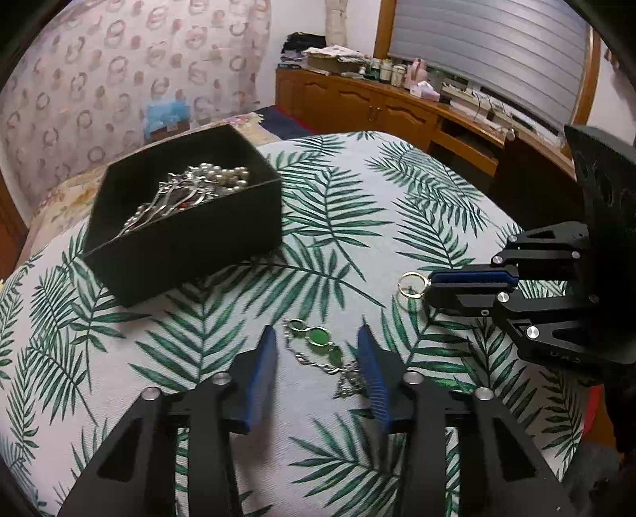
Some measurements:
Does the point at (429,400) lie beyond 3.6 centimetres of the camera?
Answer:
yep
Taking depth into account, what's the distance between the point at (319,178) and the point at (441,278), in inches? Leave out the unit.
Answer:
6.3
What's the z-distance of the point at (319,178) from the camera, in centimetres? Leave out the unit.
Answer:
24.1
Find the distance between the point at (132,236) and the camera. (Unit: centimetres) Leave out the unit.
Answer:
10.0
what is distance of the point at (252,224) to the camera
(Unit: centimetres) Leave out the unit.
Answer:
14.6
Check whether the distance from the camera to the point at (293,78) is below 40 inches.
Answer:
nope
